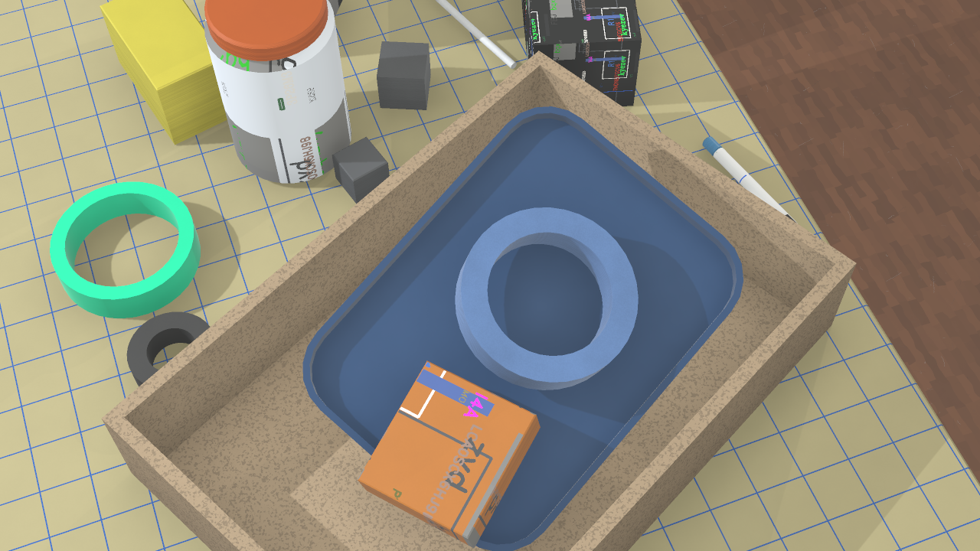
- Estimate, in the real 3D scene, the distance from the tray located at column 531, row 308 to the cube located at column 360, row 168. Roughly is fine.
- roughly 18cm
- Estimate, in the real 3D scene, the distance from the spot at column 68, row 245 to the spot at column 543, row 484. Roughly is fine.
- roughly 36cm
- Estimate, in the real 3D scene, the distance from the spot at column 845, row 314 to the spot at column 697, row 174. Roughly is fine.
- roughly 14cm
- Estimate, in the real 3D scene, the distance from the spot at column 956, row 53 to the spot at column 434, row 449. Roughly is fine.
- roughly 132cm
- If I'm looking through this camera, how far away is the cube located at column 360, row 168? Roughly is fine.
- roughly 93cm
- The tray located at column 531, row 308: more than 39cm from the lens or not? True or false?
- true
- How far into the scene is the spot at column 697, row 174, counting from the camera? Roughly is fine.
- roughly 87cm
